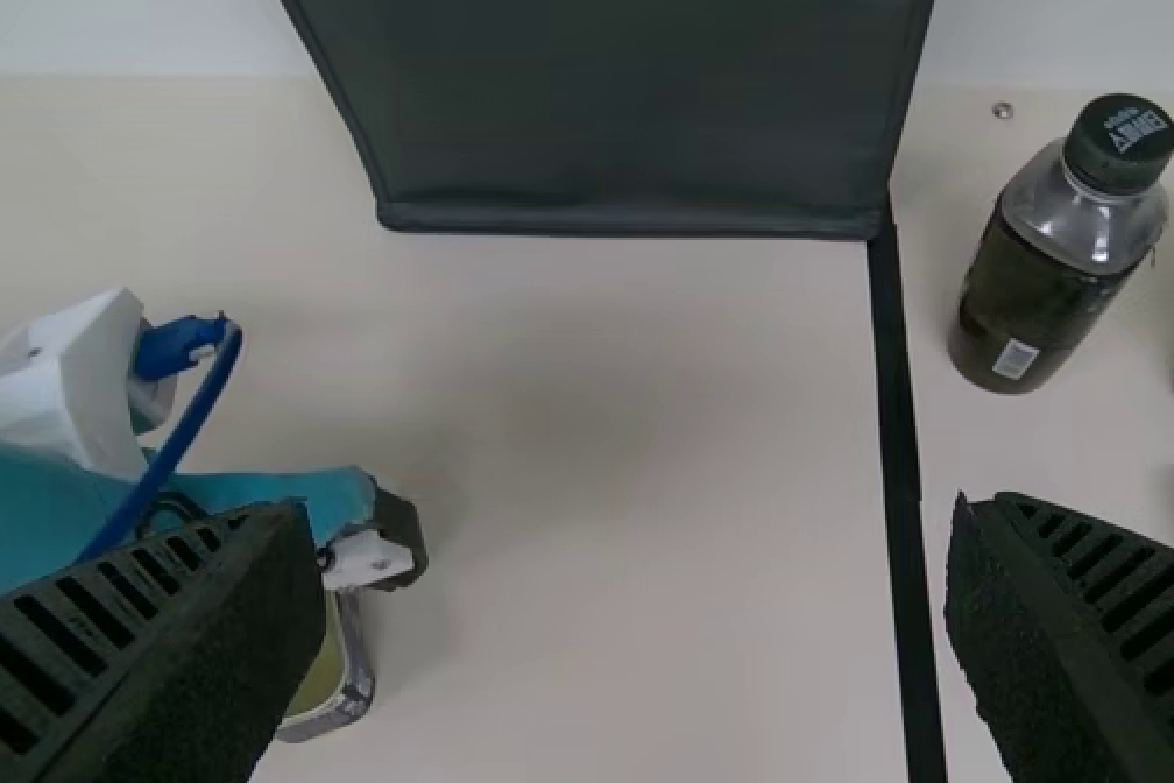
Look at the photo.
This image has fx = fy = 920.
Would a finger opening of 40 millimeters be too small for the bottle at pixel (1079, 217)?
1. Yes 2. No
1. Yes
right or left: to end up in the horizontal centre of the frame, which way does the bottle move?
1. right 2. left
2. left
